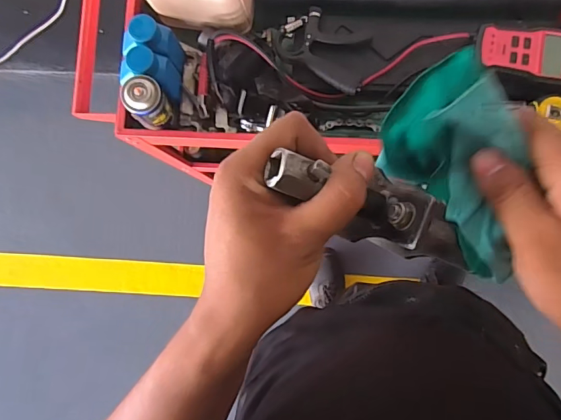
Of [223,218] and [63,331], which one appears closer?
[223,218]

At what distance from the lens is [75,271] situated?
61.61 inches

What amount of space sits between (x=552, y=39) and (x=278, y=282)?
632 millimetres

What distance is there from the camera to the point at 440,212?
25.4 cm

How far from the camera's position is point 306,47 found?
2.190ft

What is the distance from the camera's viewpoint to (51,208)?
62.44 inches

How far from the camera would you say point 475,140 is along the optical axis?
0.798ft

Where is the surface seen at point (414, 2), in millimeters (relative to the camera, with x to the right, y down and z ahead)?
(212, -326, 682)

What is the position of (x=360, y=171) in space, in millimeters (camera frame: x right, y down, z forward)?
(42, -20, 228)

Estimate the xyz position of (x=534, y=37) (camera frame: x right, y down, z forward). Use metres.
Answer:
(0.375, -0.253, 0.629)

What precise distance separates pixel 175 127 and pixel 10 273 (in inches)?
43.31

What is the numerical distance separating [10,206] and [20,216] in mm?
46

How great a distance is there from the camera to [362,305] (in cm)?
49.8

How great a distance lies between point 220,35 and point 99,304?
4.089 ft

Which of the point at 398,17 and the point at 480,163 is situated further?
the point at 398,17

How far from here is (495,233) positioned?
9.72 inches

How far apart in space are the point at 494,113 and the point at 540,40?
1.699ft

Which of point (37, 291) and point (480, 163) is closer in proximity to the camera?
point (480, 163)

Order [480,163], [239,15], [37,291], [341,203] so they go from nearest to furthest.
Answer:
[341,203]
[480,163]
[239,15]
[37,291]

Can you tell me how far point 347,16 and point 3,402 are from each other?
1.72 meters

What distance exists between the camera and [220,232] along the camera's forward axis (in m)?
0.23

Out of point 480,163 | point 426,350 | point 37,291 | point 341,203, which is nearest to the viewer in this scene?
point 341,203

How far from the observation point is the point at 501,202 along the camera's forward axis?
23.3cm
